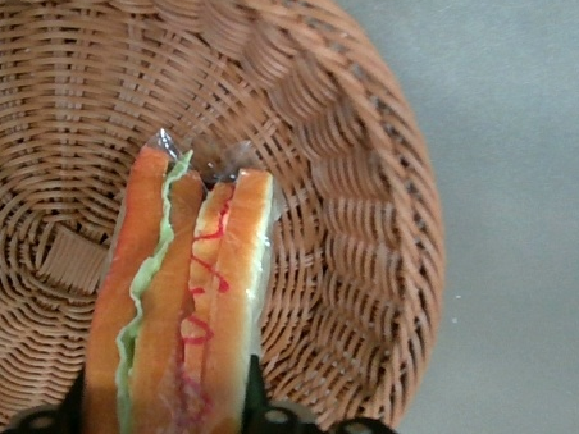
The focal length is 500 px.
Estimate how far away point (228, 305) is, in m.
0.137
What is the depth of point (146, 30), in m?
0.193
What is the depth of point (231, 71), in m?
0.197
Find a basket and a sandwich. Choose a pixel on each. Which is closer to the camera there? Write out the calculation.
Basket: at (26, 21), depth ≈ 19.1 cm
Sandwich: at (174, 337), depth ≈ 13.2 cm
Comparison: 13.2 < 19.1
Closer to the camera: sandwich
